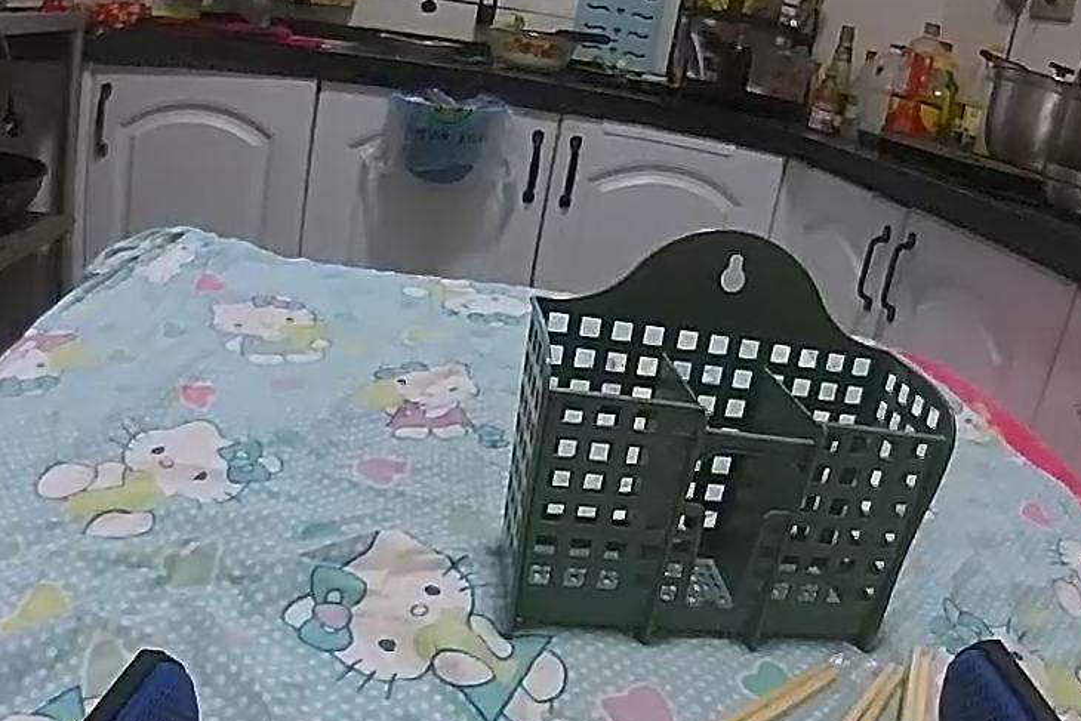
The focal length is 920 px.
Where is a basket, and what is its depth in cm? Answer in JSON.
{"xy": [724, 467], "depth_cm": 37.6}
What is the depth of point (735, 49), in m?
1.87
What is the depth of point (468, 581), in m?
0.39
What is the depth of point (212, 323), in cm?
62.1
